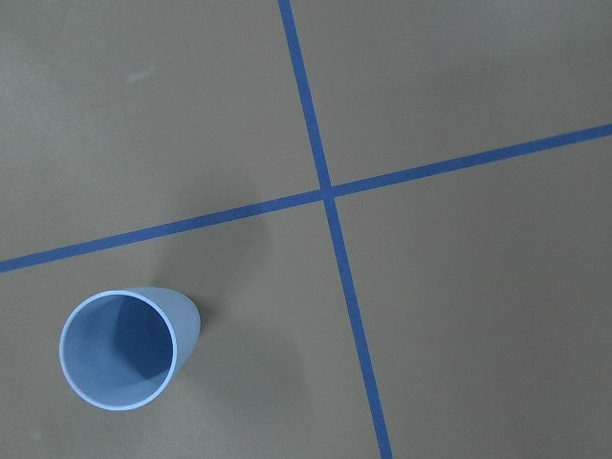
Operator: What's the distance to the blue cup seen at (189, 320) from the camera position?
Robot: ~35.0 centimeters
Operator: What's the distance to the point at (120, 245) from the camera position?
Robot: ~40.2 centimeters
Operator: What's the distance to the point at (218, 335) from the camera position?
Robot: ~39.8 centimeters
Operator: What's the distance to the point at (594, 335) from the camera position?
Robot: ~38.7 centimeters
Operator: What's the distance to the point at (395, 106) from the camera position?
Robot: ~39.5 centimeters
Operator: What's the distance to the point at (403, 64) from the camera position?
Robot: ~39.6 centimeters
